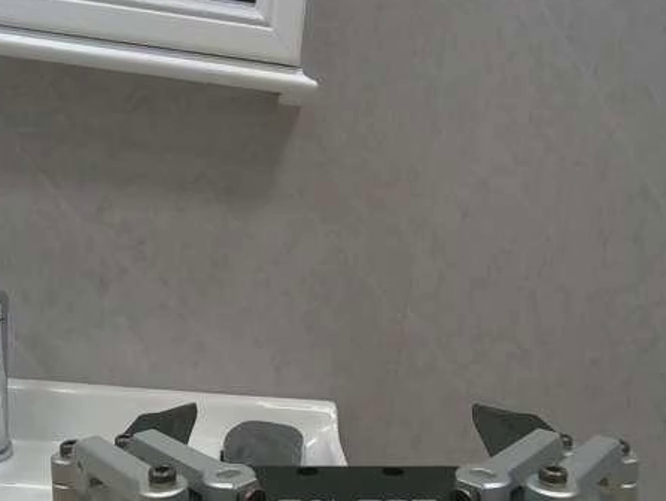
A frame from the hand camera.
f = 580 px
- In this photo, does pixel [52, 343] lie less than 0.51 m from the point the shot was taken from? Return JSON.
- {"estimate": false}
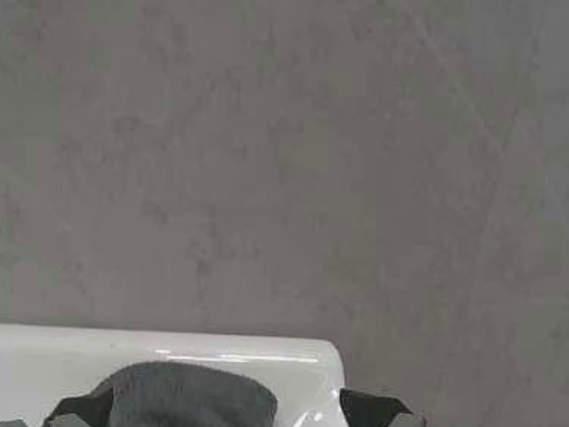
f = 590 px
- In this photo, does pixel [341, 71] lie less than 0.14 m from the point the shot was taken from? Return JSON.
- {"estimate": false}
